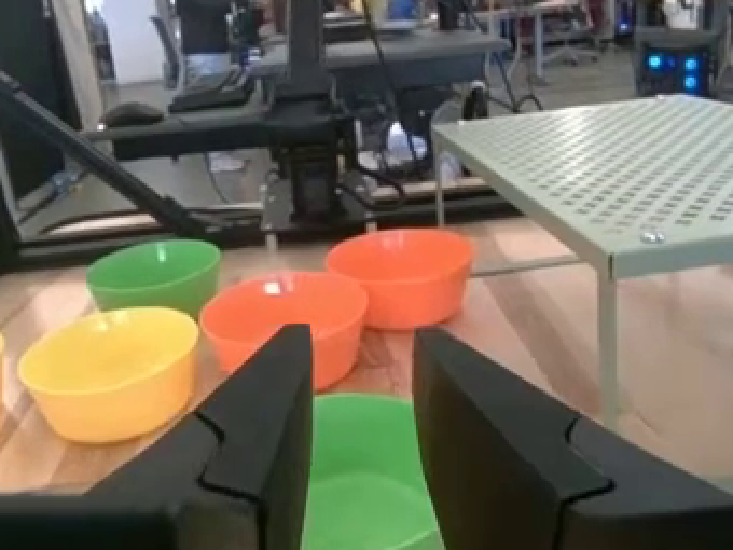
**How much reach is still needed along the approach axis to get level with the yellow mini bowl seen at (93, 369)?**
35.4 cm

**left or right of the jaws: the yellow mini bowl seen at (93, 369)**
Left

